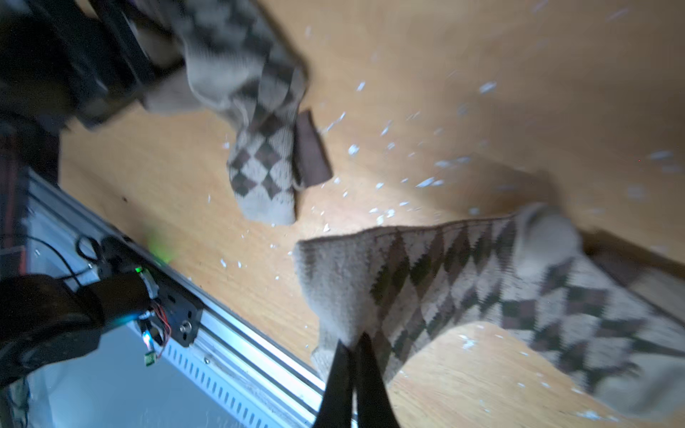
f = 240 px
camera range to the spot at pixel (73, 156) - 14.7 inches.
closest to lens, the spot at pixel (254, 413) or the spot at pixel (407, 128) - The spot at pixel (407, 128).
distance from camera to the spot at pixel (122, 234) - 14.1 inches.
